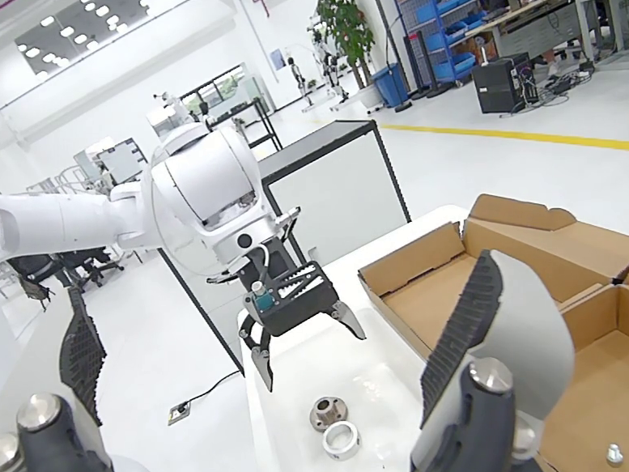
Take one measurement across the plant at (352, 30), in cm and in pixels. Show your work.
Physical size: about 48.9 cm
Endpoints: (332, 43), (366, 22)
Size in pixels = sqrt((366 - 332)^2 + (43 - 22)^2) = 40 px
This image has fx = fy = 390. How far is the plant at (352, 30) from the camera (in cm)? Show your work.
Depth = focal length * physical size / size in pixels = 390 * 48.9 / 40 = 476.8 cm
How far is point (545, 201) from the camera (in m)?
2.055
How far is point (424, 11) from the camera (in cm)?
464.1
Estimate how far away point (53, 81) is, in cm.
604.6
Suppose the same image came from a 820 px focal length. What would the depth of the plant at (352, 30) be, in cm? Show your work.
Depth = focal length * physical size / size in pixels = 820 * 48.9 / 40 = 1002.5 cm
